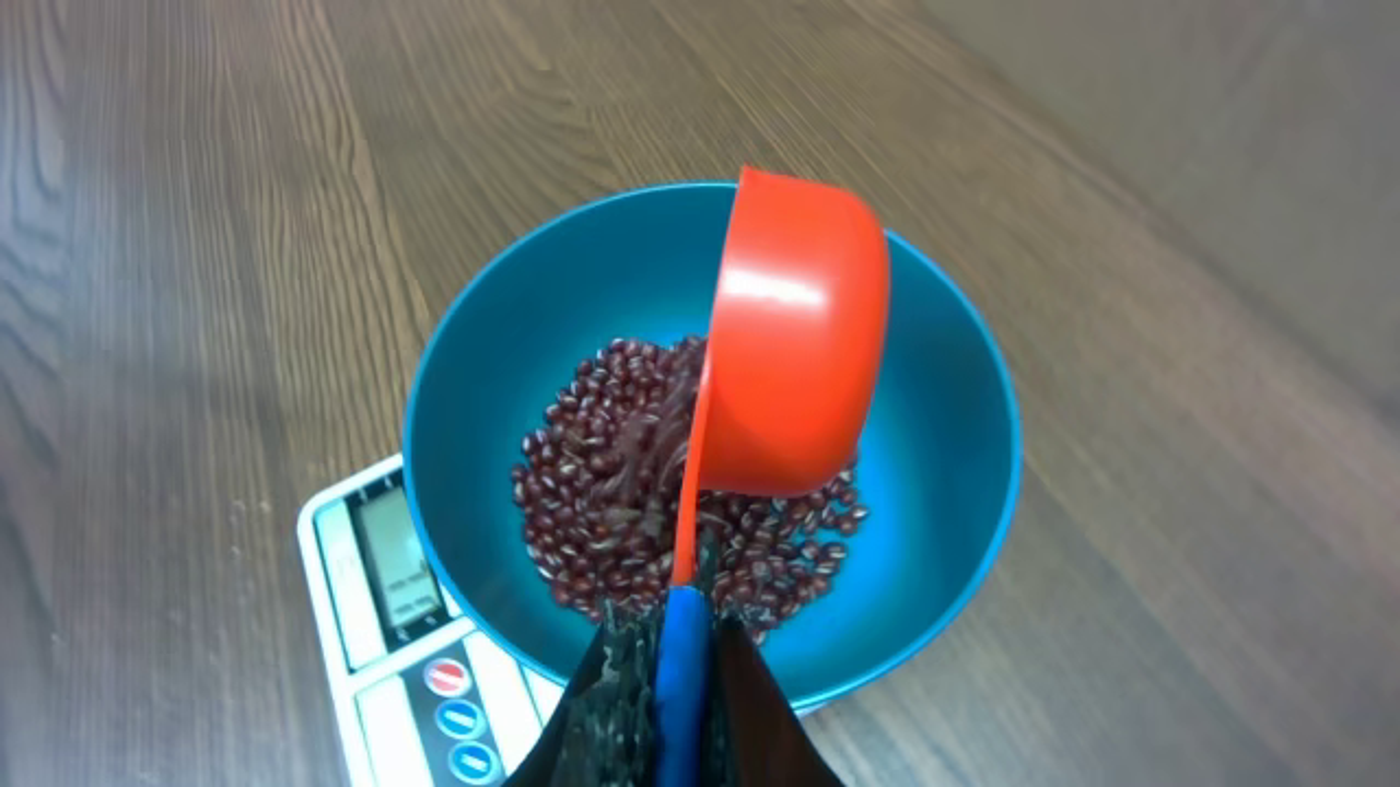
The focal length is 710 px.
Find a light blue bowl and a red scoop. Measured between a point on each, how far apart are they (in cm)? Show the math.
Light blue bowl: at (952, 468), depth ≈ 21.4 cm
Red scoop: at (792, 329), depth ≈ 11.7 cm
Gap in the image plane ≈ 7.0 cm
Depth gap = 21.4 − 11.7 = 9.7 cm
Straight-line distance = √(gap in the image plane² + depth gap²) = √(7.0² + 9.7²) = 12.0 cm
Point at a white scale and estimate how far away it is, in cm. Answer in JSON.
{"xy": [362, 556], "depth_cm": 26.2}
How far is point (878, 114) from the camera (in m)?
0.426
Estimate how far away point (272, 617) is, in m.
0.266
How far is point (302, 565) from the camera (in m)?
0.277
